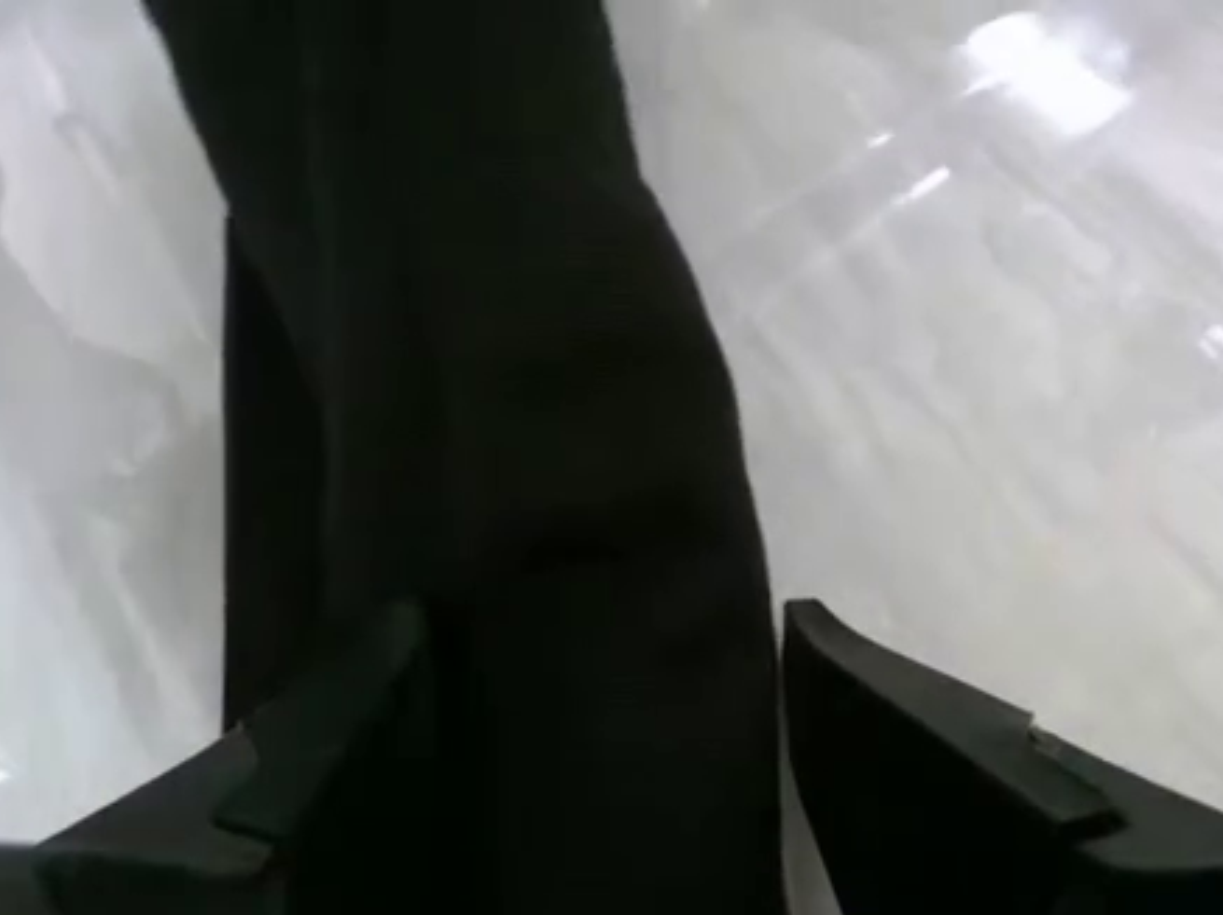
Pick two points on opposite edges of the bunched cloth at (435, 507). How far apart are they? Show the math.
True size ≈ 7.8 cm
Endpoints: (232, 531), (746, 472)
Size in the image = sqrt((746 - 232)^2 + (531 - 472)^2) = 517 px
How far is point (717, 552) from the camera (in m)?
0.127
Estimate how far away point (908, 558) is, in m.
0.127
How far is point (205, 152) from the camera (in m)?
0.166
